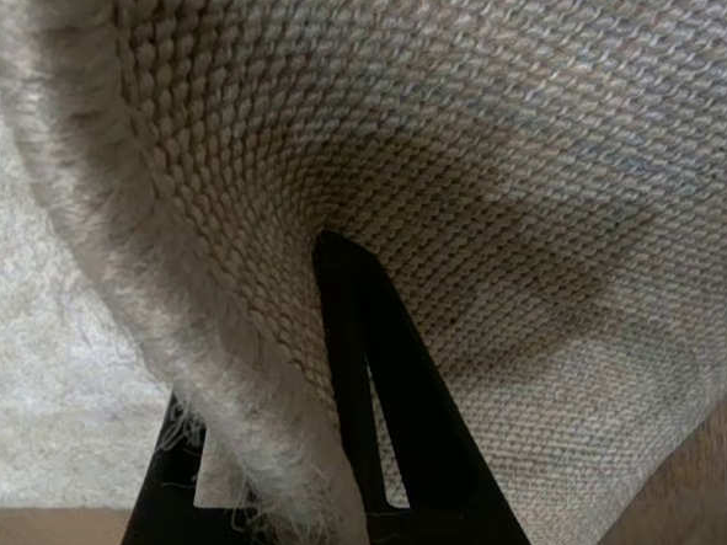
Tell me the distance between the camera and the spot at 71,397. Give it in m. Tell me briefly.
The scene depth at the spot at 71,397 is 0.425 m.

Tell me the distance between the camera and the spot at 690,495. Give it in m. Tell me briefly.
The scene depth at the spot at 690,495 is 0.425 m.

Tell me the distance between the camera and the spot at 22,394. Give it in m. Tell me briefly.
The scene depth at the spot at 22,394 is 0.428 m.

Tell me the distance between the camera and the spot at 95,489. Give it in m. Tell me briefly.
The scene depth at the spot at 95,489 is 0.512 m.

